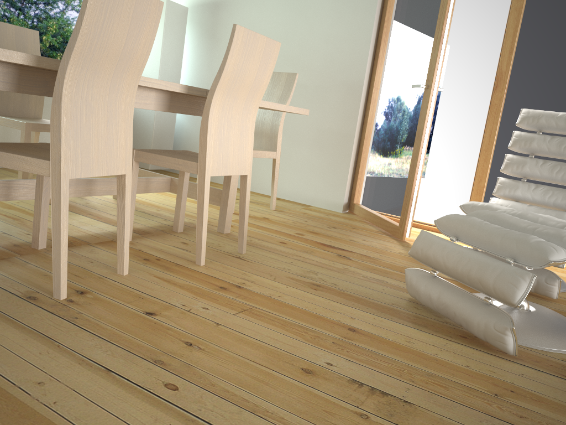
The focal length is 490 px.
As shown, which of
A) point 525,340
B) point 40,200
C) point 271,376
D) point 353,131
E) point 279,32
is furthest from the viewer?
point 279,32

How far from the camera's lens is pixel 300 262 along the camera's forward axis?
2412mm

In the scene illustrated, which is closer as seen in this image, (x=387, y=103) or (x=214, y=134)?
(x=214, y=134)

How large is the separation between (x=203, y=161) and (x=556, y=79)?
259 cm

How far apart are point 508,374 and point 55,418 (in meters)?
1.28

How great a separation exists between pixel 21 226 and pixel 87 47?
1.20 metres

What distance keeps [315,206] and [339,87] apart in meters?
1.00

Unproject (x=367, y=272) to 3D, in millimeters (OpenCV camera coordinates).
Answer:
(413, 366, 2402)

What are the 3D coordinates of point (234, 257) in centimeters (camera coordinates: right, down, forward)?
(-23, 28, 233)

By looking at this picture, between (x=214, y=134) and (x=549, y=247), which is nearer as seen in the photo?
(x=549, y=247)

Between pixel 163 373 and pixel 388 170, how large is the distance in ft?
8.49

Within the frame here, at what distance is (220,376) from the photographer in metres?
1.26

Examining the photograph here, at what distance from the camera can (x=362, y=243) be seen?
3.01 m

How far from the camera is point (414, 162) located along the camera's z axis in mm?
3151

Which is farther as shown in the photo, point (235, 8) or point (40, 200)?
point (235, 8)

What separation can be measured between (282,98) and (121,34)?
2.05 m

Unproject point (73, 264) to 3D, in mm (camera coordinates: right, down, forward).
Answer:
(-818, 259, 1915)

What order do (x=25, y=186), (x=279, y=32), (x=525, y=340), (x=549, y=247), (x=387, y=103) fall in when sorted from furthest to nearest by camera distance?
(x=279, y=32)
(x=387, y=103)
(x=25, y=186)
(x=525, y=340)
(x=549, y=247)

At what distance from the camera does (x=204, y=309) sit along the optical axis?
1.67 meters

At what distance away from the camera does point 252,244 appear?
102 inches

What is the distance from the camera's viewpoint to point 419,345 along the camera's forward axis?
1.64 meters

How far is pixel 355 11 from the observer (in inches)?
151

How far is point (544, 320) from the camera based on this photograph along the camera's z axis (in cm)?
190
